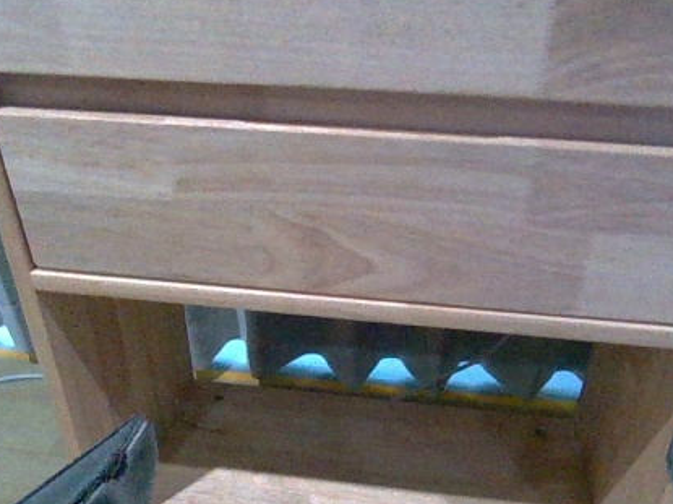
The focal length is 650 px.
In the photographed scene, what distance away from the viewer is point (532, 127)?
0.417 m

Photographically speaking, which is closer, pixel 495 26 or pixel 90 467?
pixel 90 467

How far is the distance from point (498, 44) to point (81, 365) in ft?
1.515

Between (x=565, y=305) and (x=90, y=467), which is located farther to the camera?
(x=565, y=305)

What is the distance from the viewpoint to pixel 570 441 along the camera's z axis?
2.731 ft

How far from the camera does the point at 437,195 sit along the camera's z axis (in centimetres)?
44.4

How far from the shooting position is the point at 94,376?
63.4 cm

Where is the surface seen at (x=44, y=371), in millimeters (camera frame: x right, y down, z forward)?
(-263, 108, 579)

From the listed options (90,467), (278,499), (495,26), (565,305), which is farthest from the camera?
(278,499)

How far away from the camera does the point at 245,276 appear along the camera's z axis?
50.3 centimetres

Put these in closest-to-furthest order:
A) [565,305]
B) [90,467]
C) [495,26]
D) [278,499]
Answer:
[90,467] < [495,26] < [565,305] < [278,499]

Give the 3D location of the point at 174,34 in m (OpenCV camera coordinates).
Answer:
(-0.105, -0.140, 0.434)

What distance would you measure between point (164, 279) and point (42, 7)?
0.205 m

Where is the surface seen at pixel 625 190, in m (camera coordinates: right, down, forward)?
(0.189, -0.040, 0.421)

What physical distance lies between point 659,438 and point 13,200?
1.880 feet

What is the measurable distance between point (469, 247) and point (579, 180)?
3.37 inches

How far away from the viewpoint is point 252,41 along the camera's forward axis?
0.427m

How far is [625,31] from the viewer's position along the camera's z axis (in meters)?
0.390

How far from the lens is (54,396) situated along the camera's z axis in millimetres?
592

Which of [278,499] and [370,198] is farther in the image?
[278,499]

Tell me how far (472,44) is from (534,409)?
64.3cm

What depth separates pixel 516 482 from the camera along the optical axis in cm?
77.9

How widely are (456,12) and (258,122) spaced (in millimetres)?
146
